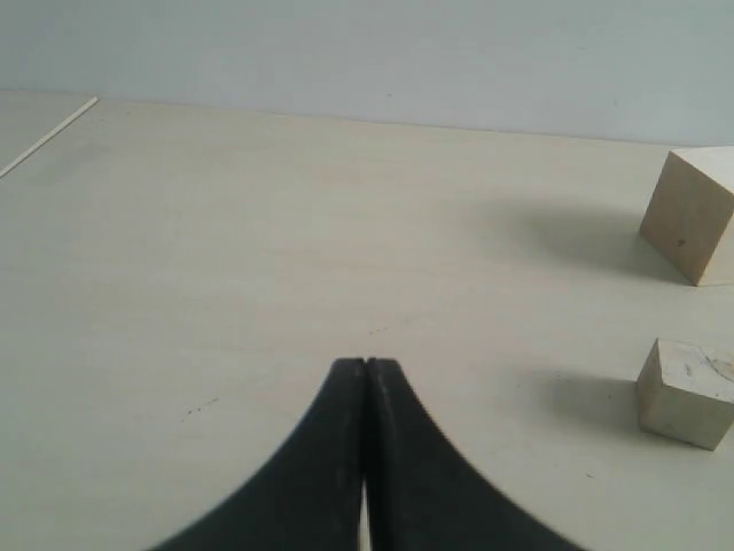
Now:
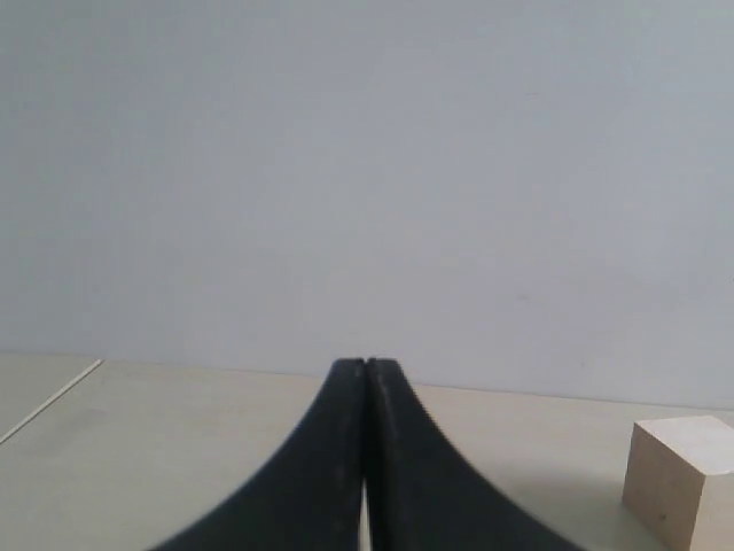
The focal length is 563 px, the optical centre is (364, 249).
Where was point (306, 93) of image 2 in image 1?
out of view
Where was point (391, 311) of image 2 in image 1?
[409, 42]
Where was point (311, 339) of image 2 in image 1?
[320, 76]
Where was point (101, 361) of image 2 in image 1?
[98, 99]
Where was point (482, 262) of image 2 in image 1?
out of view
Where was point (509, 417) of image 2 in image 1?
[530, 156]
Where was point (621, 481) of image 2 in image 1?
[641, 211]
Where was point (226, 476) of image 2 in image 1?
[238, 207]
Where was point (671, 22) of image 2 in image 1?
out of view
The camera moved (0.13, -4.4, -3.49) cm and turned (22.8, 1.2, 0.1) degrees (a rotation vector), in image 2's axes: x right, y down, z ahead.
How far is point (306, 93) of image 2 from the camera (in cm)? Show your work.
Match in image 1: out of view, so can't triangulate
Depth ≈ 63.5 cm
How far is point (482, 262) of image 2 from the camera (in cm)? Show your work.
Match in image 1: out of view, so can't triangulate
Depth ≈ 66.6 cm
